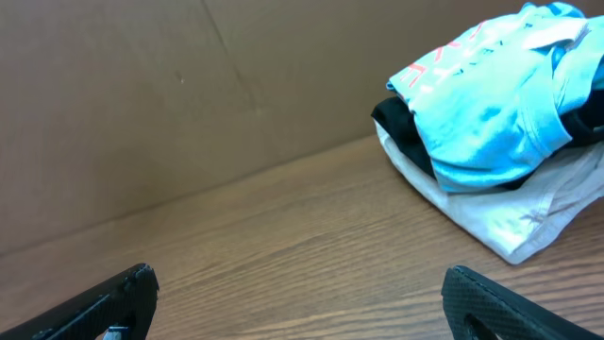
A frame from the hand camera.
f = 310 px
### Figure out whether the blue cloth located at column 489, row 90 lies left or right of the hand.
I'm going with right.

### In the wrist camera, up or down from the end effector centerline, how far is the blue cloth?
22 millimeters up in the wrist view.

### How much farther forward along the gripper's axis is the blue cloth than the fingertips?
205 millimeters or so.

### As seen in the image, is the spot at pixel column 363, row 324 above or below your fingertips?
The spot at pixel column 363, row 324 appears below the fingertips in the image.

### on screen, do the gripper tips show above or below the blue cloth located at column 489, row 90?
In the shot, the gripper tips are below the blue cloth located at column 489, row 90.

